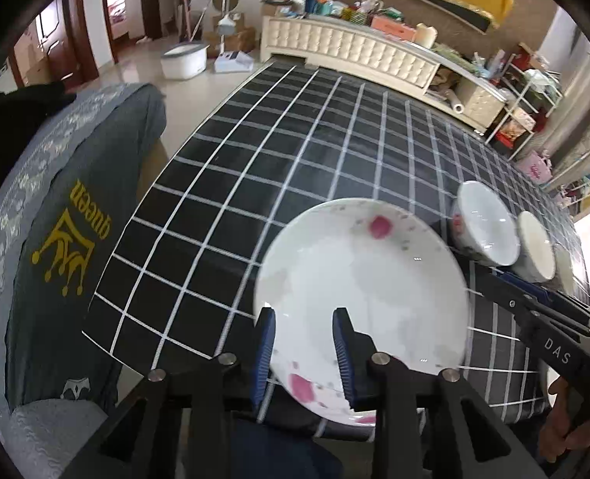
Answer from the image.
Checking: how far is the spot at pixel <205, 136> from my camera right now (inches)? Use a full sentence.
From the viewpoint of this photo, the spot at pixel <205, 136> is 11.3 in away.

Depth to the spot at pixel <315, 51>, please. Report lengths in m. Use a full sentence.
The camera is separated from the spot at pixel <315, 51> by 1.183 m.

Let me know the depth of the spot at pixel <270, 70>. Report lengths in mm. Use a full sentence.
Looking through the camera, the spot at pixel <270, 70> is about 400 mm away.

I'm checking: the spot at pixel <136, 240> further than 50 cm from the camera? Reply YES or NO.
NO.

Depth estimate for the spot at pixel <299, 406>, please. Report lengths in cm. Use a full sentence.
Looking through the camera, the spot at pixel <299, 406> is about 15.8 cm away.

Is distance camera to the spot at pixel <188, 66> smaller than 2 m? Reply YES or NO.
YES.

